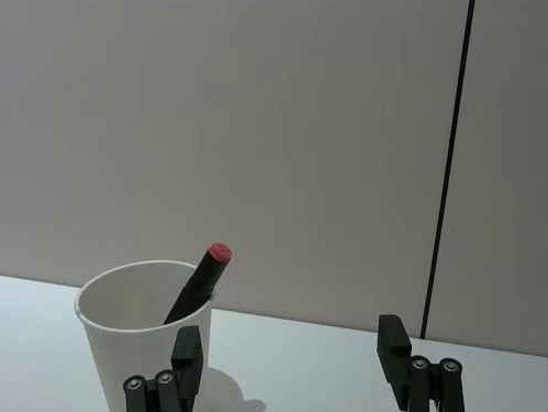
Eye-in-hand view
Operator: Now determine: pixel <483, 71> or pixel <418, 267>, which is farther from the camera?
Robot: pixel <418, 267>
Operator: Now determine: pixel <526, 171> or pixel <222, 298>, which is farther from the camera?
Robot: pixel <222, 298>
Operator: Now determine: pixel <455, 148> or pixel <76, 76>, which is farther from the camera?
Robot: pixel <76, 76>
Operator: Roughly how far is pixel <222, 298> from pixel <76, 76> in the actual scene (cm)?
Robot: 26.3 cm
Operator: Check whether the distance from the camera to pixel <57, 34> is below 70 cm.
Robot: yes
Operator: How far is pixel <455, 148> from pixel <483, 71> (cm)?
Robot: 6.2 cm
